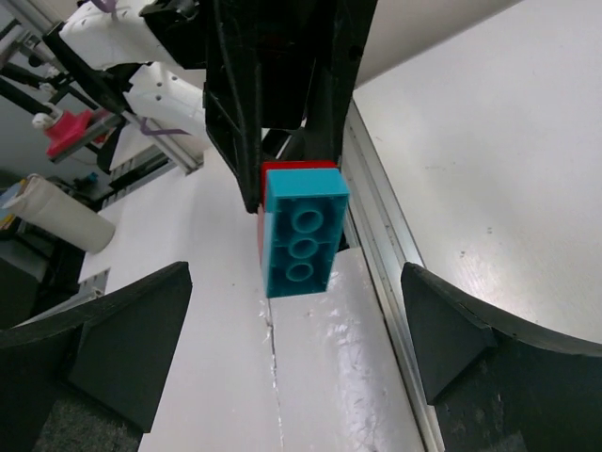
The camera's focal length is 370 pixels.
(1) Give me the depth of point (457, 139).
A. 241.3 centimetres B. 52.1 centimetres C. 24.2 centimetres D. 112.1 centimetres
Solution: B. 52.1 centimetres
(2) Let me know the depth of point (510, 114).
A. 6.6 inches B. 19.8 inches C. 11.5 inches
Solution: B. 19.8 inches
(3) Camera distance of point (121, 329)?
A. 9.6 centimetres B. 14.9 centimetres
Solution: A. 9.6 centimetres
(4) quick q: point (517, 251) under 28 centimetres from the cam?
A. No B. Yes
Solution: A. No
